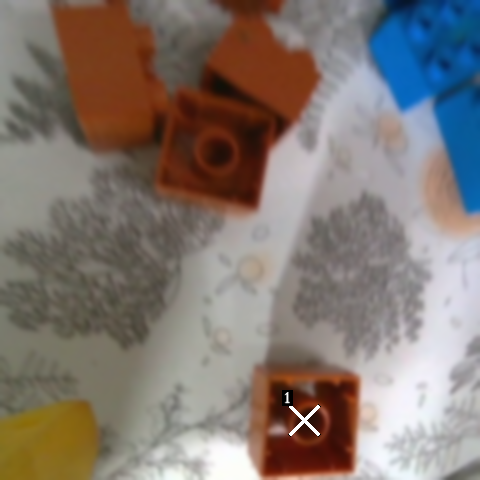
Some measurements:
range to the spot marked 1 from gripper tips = 5.3 cm
